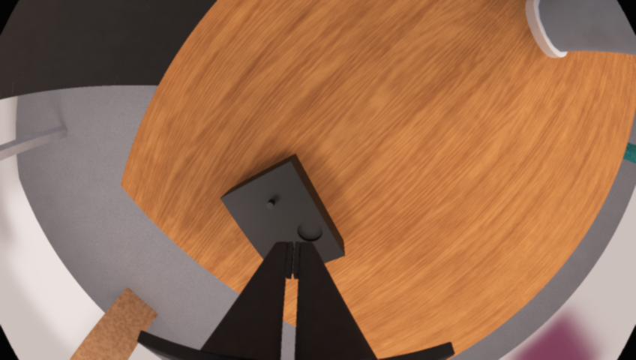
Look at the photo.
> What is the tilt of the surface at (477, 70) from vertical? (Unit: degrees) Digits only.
90
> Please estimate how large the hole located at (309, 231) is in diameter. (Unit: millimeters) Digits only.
23
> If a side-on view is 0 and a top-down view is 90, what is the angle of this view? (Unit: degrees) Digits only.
71
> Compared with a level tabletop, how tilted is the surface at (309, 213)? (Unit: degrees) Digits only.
0
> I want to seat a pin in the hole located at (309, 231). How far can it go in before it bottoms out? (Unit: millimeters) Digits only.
5
